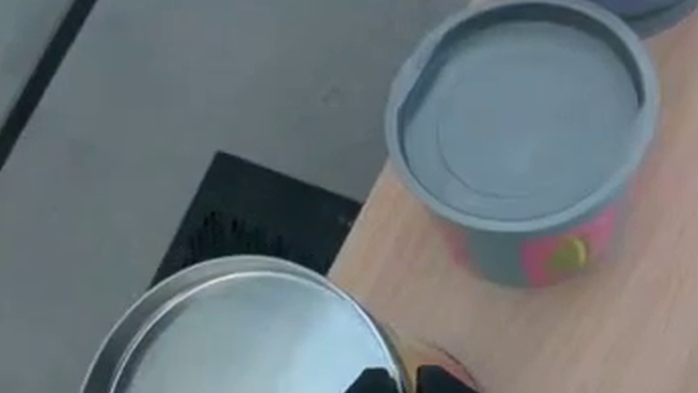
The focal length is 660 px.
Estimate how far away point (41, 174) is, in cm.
147.8
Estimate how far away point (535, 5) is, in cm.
15.7
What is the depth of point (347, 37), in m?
1.322
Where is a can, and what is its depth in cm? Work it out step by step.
Position in the image: (521, 113)
Opposite edges: (393, 89), (632, 174)
Apparent span = sqrt((632 - 393)**2 + (174 - 89)**2) = 254 px
True span ~ 6.1 cm
Depth = focal length * true span / apparent span = 660 * 6.1 / 254 = 15.9 cm
